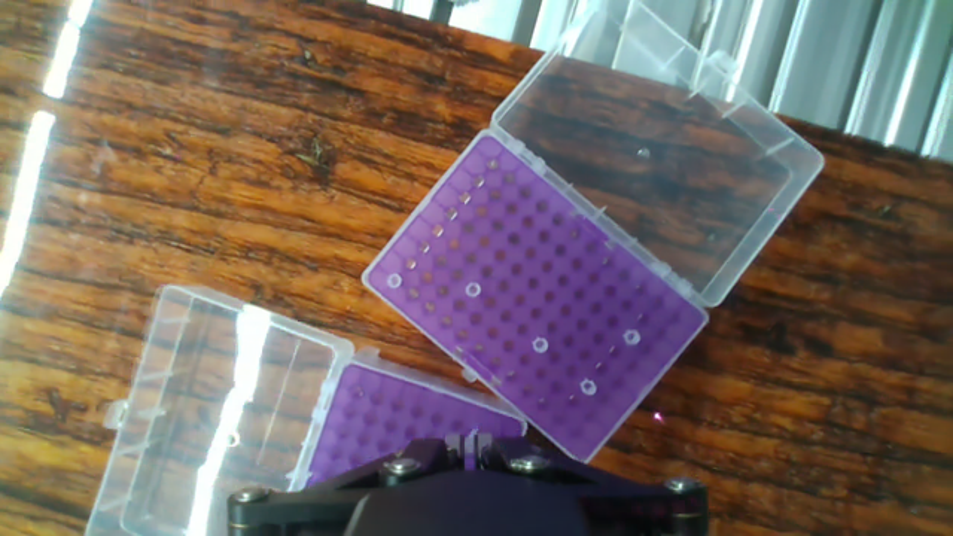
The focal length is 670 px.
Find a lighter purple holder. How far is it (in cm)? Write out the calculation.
Location: (533, 298)
Edges: (422, 202), (646, 391)
Size in pixels = sqrt((646 - 422)^2 + (391 - 202)^2) = 293 px
Physical size: about 12.1 cm
Depth = focal length * physical size / size in pixels = 670 * 12.1 / 293 = 27.7 cm
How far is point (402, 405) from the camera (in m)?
0.28
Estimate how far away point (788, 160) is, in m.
0.31
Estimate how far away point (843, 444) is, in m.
0.33
